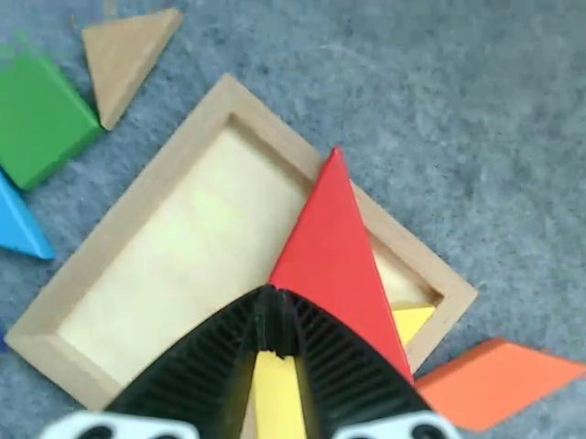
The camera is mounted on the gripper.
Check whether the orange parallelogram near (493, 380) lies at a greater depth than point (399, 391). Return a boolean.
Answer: True
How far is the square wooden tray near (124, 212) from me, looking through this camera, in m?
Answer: Somewhere near 0.145 m.
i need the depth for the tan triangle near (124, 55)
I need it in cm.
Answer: 14.2 cm from the camera.
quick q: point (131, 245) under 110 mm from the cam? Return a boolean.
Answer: False
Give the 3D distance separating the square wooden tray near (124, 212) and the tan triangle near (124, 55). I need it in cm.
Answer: The distance is about 5.4 cm.
